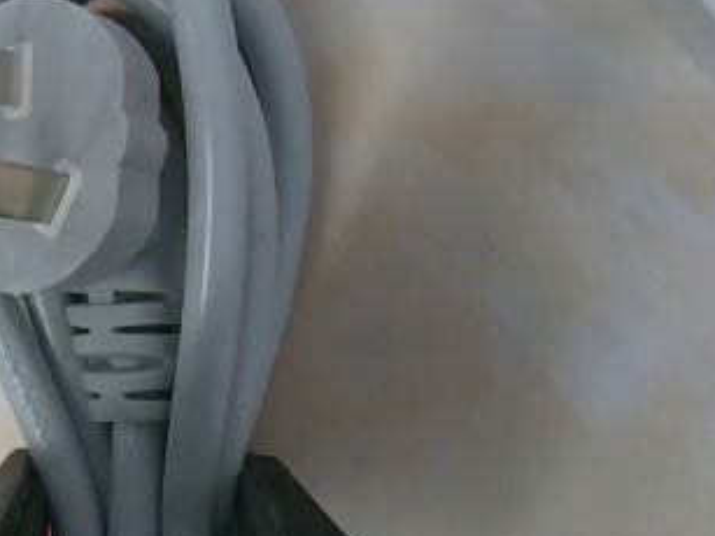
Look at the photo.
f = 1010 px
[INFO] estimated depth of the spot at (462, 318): 140 mm
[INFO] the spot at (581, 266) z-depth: 136 mm
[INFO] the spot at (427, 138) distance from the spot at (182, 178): 33 mm
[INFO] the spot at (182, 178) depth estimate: 128 mm
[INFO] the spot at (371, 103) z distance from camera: 140 mm
